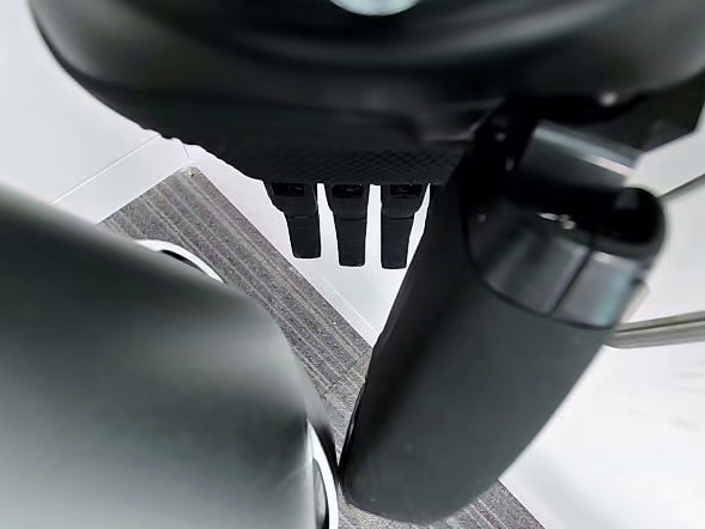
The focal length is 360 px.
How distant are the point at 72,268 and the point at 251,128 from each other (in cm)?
5.2

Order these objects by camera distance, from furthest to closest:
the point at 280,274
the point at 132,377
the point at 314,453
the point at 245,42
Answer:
the point at 280,274 → the point at 314,453 → the point at 132,377 → the point at 245,42

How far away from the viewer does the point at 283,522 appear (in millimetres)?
71

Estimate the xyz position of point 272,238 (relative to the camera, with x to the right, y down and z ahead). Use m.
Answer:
(-0.134, -0.043, 0.610)

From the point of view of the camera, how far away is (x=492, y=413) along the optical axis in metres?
0.06

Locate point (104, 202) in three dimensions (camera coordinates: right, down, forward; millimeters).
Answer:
(-361, -89, 554)

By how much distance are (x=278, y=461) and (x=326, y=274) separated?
475 mm

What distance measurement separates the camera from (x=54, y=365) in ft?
0.19

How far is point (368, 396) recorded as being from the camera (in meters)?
0.07

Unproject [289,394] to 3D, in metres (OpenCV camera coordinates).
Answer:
(-0.017, 0.034, 0.092)

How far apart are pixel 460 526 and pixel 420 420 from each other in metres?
0.63

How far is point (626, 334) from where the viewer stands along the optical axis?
12.4cm

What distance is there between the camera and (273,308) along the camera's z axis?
1.972 ft

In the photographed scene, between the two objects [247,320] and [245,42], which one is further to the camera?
[247,320]

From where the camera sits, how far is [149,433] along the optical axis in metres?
0.06

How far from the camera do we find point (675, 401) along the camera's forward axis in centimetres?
16.6

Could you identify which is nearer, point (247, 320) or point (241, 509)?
point (241, 509)

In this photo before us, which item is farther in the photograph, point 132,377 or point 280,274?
point 280,274

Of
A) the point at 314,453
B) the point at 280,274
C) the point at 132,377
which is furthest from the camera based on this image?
the point at 280,274

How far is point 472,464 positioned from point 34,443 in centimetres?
7.1

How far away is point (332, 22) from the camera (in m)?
0.04

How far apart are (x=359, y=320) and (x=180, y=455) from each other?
0.53m

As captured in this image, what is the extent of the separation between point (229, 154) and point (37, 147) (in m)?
0.47
